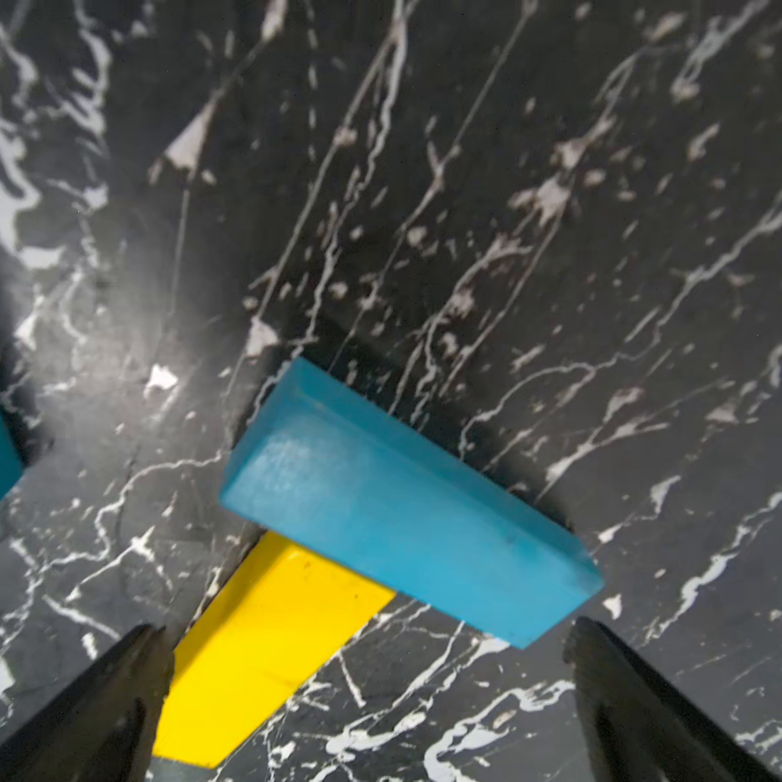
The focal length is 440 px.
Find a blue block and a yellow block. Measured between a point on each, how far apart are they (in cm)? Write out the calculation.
Blue block: pixel (334, 474), depth: about 8.5 cm
Yellow block: pixel (291, 607), depth: about 10.4 cm
Gap in the image plane: about 3.5 cm
Depth gap = 10.4 - 8.5 = 1.9 cm
Straight-line distance = sqrt(gap in the image plane^2 + depth gap^2) = sqrt(3.5^2 + 1.9^2) = 4.0 cm
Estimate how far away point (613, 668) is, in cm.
8.6
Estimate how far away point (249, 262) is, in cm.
7.9
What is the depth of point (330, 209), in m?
0.076
